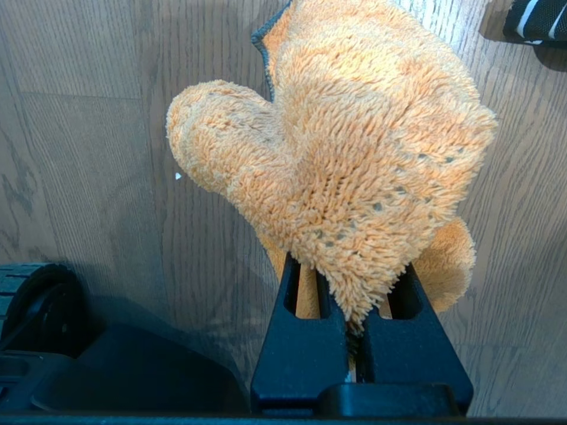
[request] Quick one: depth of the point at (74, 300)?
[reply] 0.494 m.
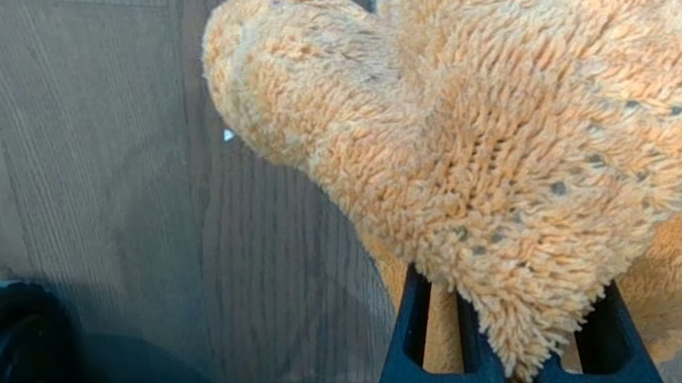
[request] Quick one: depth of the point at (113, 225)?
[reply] 0.487 m.
